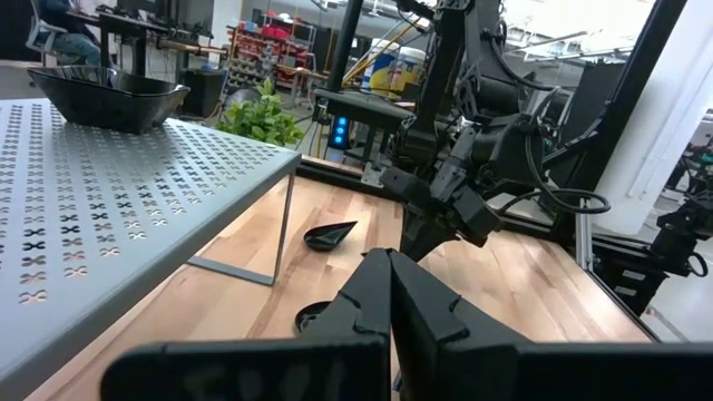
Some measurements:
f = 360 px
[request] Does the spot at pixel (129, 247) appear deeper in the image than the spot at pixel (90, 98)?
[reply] no
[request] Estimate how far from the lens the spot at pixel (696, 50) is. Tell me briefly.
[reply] Around 112.8in.
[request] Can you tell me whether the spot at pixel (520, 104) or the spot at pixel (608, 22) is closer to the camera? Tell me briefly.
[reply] Closer: the spot at pixel (520, 104)
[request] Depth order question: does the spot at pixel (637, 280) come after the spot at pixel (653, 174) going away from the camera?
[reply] no
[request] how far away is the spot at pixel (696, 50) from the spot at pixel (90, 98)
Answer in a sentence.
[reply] They're about 159.8in apart.
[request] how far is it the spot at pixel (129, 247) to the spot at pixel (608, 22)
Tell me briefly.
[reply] Approximately 162.9in.
